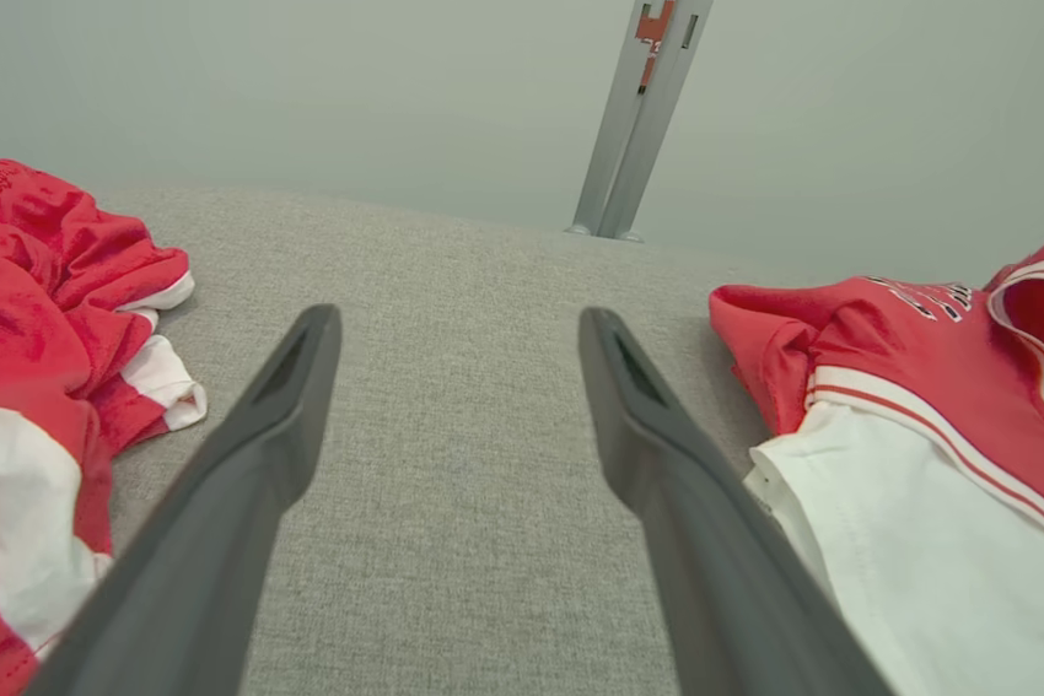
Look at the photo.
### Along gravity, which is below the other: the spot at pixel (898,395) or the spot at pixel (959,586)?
spot at pixel (959,586)

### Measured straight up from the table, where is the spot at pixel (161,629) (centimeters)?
12.3

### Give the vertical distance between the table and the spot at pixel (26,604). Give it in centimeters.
1.9

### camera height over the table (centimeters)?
18.8

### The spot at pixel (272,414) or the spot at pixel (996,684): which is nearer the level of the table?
spot at pixel (996,684)

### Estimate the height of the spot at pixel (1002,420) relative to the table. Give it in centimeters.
4.0

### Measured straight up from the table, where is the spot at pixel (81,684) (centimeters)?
12.6

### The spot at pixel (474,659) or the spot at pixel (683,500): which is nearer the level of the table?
spot at pixel (474,659)

